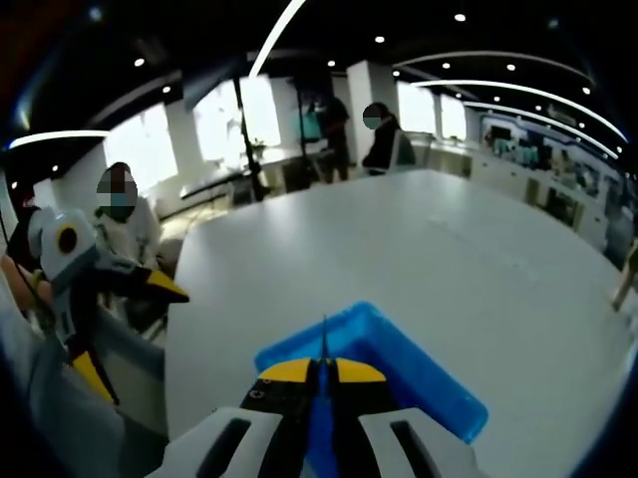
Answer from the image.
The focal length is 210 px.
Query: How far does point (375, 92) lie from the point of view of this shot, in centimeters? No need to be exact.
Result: I'd estimate 264 cm.
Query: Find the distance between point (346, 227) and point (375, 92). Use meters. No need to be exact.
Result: Close to 3.48 m.
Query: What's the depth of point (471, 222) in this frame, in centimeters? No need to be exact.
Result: I'd estimate 45 cm.
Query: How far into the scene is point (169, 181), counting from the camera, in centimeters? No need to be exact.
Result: Roughly 318 cm from the viewpoint.
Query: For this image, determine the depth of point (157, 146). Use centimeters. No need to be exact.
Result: About 273 cm from the camera.
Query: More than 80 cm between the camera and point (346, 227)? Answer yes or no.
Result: no
